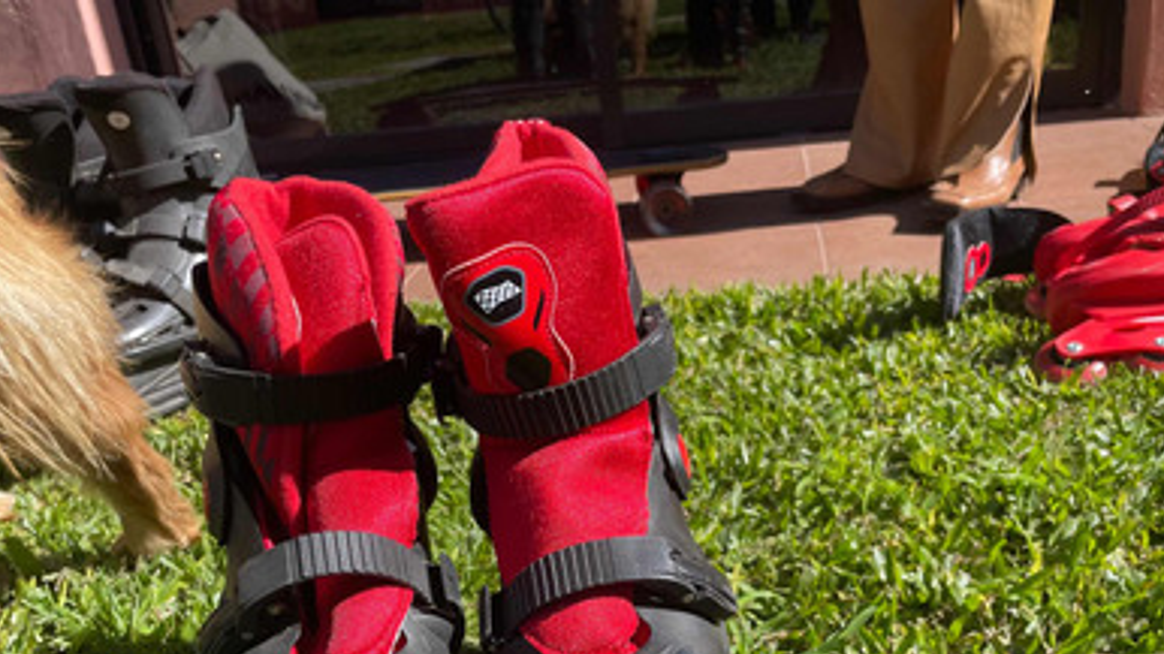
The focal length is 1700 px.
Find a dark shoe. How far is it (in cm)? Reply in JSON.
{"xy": [836, 194], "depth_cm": 192.8}
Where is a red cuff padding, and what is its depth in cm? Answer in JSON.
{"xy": [535, 339], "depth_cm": 77.4}
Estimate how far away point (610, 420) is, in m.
0.798
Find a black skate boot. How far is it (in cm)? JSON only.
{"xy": [158, 209], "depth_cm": 145.9}
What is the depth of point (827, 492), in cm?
112.1
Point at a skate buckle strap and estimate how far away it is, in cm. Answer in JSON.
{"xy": [309, 568], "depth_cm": 75.5}
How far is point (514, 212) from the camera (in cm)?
75.6
